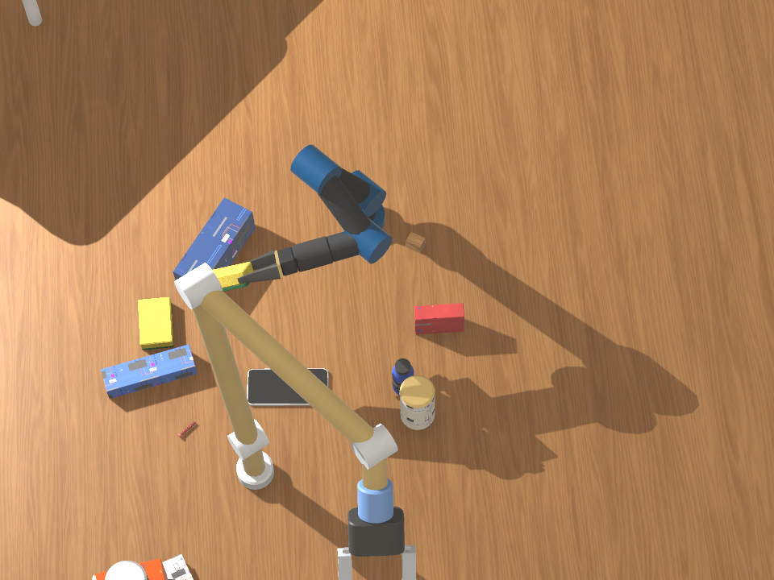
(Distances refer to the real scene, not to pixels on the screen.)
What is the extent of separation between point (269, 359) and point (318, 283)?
797mm

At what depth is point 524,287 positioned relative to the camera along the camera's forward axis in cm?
404.9

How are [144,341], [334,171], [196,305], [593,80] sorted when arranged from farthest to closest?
[593,80] → [144,341] → [334,171] → [196,305]

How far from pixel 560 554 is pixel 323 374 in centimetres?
57.5

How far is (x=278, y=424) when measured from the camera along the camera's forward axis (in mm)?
3935

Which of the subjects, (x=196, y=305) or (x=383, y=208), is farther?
(x=383, y=208)

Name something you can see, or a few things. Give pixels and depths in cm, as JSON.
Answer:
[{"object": "box", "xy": [148, 371], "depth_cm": 394.6}, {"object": "sponge", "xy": [156, 323], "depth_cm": 400.0}]

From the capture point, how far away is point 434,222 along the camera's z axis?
13.497 feet

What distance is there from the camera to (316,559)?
3819mm

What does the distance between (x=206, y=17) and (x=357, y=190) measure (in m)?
0.66

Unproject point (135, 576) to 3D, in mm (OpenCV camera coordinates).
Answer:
(-436, 496, 3543)

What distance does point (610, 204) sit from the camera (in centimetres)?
412.4

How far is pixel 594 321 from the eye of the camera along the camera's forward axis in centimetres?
401.5

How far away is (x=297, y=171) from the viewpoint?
12.252 ft

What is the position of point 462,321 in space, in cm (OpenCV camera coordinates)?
(14.6, 6.2, 396.7)

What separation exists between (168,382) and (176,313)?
146 millimetres

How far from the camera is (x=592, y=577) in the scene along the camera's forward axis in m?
3.79

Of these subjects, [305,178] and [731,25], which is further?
[731,25]
